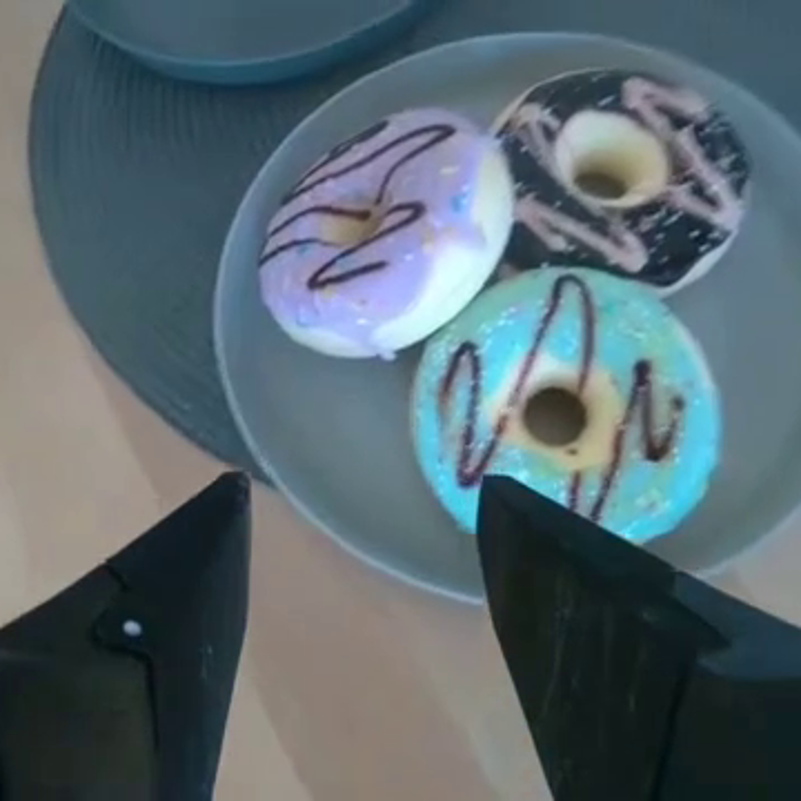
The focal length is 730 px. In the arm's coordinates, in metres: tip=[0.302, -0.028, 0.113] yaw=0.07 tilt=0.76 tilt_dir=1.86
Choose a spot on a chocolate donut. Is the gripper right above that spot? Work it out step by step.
Chocolate donut: at (628, 163)
Where the gripper would land: (420, 609)
Error right in the image: about 0.074 m
Error up in the image: about 0.131 m
Image right, in the arm's axes = (cos(yaw), sin(yaw)) = (cos(0.07), sin(0.07)) = (0.998, 0.070)
Image up, in the arm's axes = (-sin(yaw), cos(yaw)) = (-0.070, 0.998)
Move = error right * image right + error up * image up = 0.074 * (0.998, 0.070) + 0.131 * (-0.070, 0.998) = (0.065, 0.136) m
Target = tip + move = (0.302, -0.028) + (0.065, 0.136) = (0.367, 0.108) m
Distance to move = sqrt(0.065^2 + 0.136^2) = 0.151 m
Lined up (within 0.02 m)? 0.151 >= 0.02, so no
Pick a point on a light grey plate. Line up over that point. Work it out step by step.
Light grey plate: at (782, 312)
Where the gripper would land: (420, 609)
Error right in the image: about 0.115 m
Error up in the image: about 0.084 m
Image right, in the arm's axes = (cos(yaw), sin(yaw)) = (cos(0.07), sin(0.07)) = (0.998, 0.070)
Image up, in the arm's axes = (-sin(yaw), cos(yaw)) = (-0.070, 0.998)
Move = error right * image right + error up * image up = 0.115 * (0.998, 0.070) + 0.084 * (-0.070, 0.998) = (0.109, 0.092) m
Target = tip + move = (0.302, -0.028) + (0.109, 0.092) = (0.411, 0.064) m
Distance to move = sqrt(0.109^2 + 0.092^2) = 0.143 m
Lined up before the move (within 0.02 m)? 0.143 >= 0.02, so no
